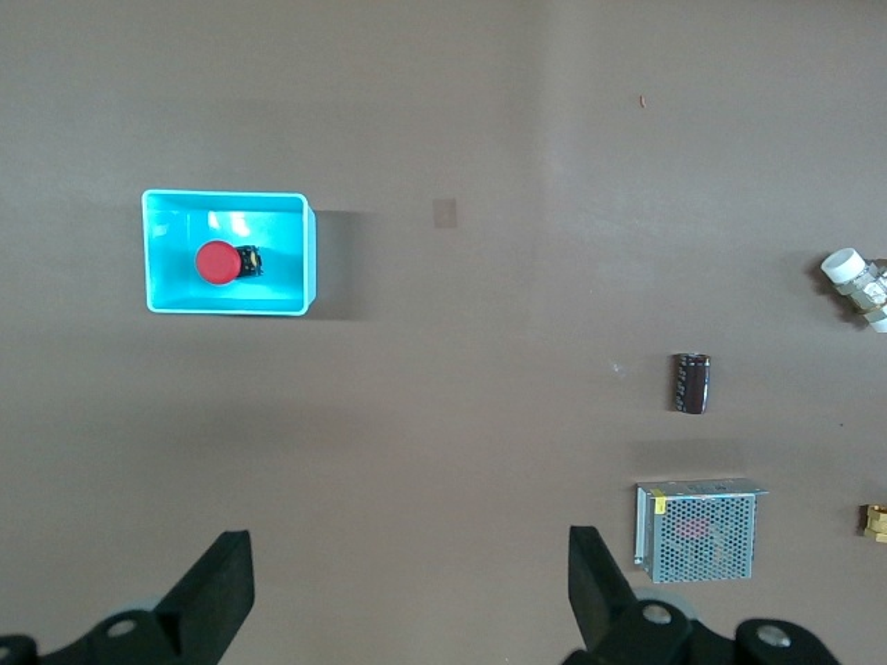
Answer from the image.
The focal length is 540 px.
Along the line the hand is pointing, how far ahead of the fingertips does the red button lie?
Answer: 31.9 cm
left/right + up/down from the tool axis to the red button
Answer: Left by 19.5 cm and up by 10.7 cm
